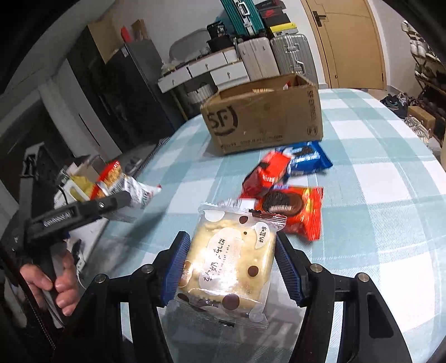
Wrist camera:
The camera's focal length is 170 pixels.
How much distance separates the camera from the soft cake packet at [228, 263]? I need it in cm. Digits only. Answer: 9.8
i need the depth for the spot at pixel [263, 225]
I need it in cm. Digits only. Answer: 11.4
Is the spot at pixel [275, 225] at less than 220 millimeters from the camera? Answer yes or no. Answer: Yes
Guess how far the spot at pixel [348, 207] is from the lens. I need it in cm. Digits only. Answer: 16.4
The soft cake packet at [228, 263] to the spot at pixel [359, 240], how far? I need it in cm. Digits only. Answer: 13.7
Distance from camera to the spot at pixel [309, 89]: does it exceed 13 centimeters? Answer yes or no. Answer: Yes
